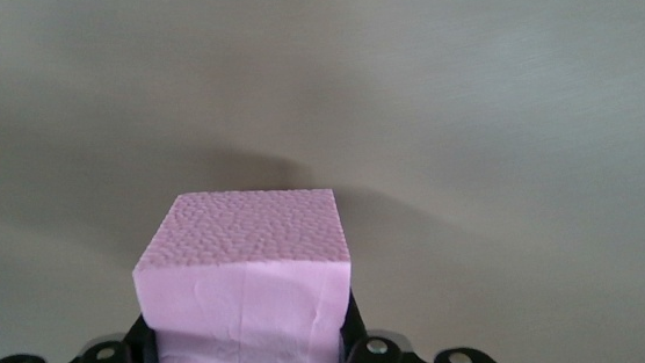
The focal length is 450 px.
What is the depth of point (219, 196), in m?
0.171
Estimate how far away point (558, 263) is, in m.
0.208
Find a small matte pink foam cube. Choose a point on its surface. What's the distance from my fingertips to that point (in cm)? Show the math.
Where the fingertips would meet: pixel (254, 305), depth ≈ 16.4 cm
Small matte pink foam cube: pixel (243, 273), depth ≈ 12.0 cm
Ahead = object depth - fingertip depth = 12.0 - 16.4 = -4.4 cm
Right of the fingertips ≈ 0.0 cm
Down from the fingertips ≈ -2.5 cm
Distance = sqrt(ahead^2 + right^2 + down^2) = sqrt((-4.4)^2 + 0.0^2 + (-2.5)^2) = 5.1 cm
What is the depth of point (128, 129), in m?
0.211
